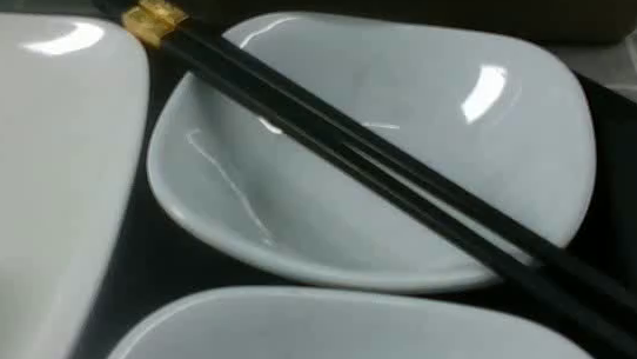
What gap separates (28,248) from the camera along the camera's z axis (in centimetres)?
30.6

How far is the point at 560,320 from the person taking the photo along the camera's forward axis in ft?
0.906

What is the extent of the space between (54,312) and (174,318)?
0.142 ft

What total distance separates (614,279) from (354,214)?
79mm

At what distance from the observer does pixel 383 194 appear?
30.9cm

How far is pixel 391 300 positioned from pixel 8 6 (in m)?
0.232

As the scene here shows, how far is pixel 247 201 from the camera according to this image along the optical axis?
32.3cm

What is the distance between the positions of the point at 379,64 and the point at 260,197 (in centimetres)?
6.7

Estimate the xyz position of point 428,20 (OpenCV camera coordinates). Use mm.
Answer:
(40, -57, 390)

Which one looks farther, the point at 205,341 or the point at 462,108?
the point at 462,108

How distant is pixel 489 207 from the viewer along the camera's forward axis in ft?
0.978

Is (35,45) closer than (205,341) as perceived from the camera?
No

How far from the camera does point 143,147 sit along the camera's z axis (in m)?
0.337

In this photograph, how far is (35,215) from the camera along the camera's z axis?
12.44 inches

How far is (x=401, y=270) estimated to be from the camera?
0.988 feet

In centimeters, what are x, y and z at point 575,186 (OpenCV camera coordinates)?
(7.4, 0.2, 31.1)

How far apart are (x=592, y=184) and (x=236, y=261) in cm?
10.6

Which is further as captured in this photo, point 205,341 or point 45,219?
point 45,219

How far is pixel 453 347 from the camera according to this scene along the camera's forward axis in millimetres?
257

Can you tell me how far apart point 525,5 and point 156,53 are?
132 millimetres

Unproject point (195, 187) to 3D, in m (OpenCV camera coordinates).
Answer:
(-0.037, 0.002, 0.319)
